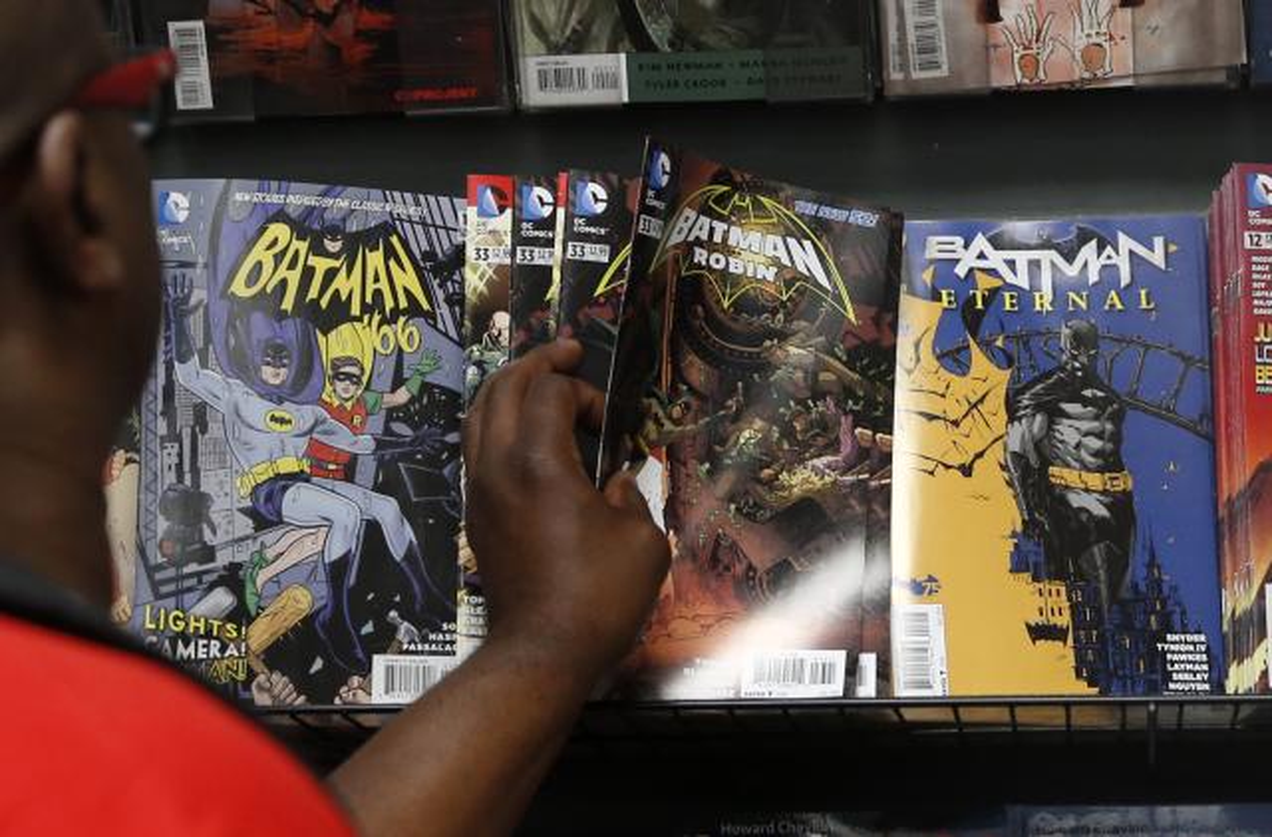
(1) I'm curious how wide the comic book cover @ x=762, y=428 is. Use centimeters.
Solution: 13.9 centimeters
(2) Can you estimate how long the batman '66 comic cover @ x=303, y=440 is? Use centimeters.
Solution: 26.1 centimeters
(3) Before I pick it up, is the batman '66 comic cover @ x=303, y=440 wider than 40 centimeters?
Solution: Nope
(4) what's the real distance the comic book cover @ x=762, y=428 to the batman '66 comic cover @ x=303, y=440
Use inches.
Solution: 9.3 inches
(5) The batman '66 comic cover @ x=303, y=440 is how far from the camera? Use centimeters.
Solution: 148.1 centimeters
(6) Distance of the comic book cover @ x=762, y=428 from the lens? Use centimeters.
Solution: 143.6 centimeters
